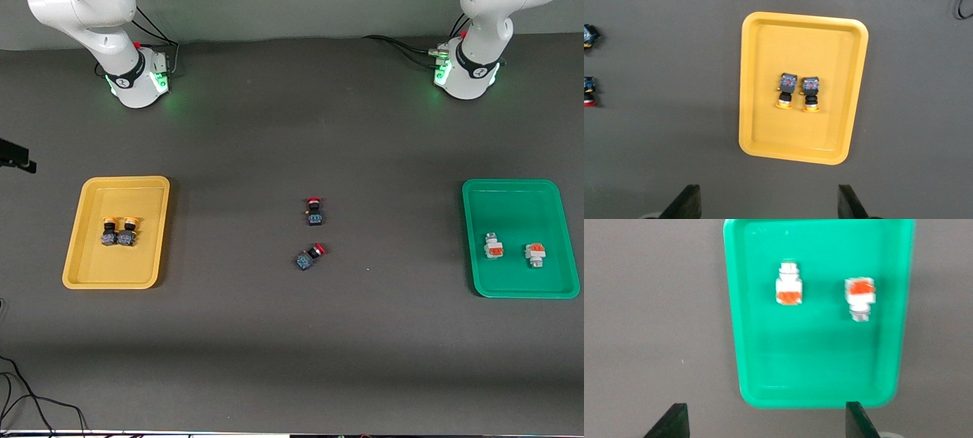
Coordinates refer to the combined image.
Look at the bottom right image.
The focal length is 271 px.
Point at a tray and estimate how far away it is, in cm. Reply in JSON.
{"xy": [755, 322], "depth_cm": 45.2}
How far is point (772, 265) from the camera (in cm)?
42.2
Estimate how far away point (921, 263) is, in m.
0.414
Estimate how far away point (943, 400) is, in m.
0.489
